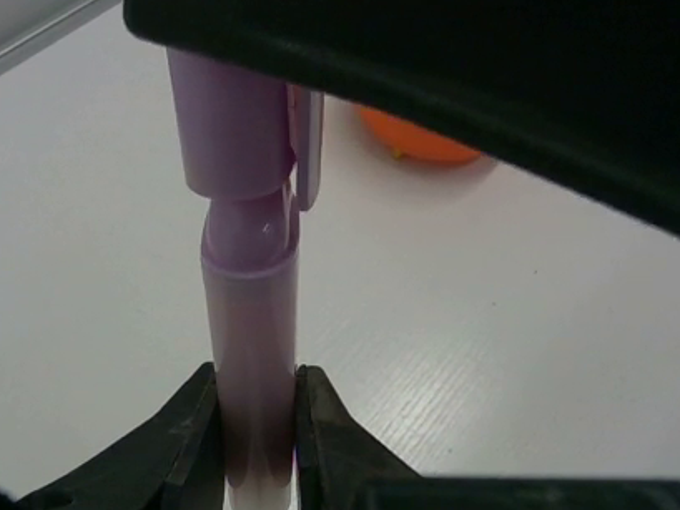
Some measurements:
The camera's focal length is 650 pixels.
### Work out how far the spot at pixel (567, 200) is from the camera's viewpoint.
54.4 centimeters.

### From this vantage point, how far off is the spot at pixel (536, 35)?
6.1 centimeters.

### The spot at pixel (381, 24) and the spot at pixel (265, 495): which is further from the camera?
The spot at pixel (265, 495).

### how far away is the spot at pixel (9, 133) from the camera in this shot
52.8 centimeters.

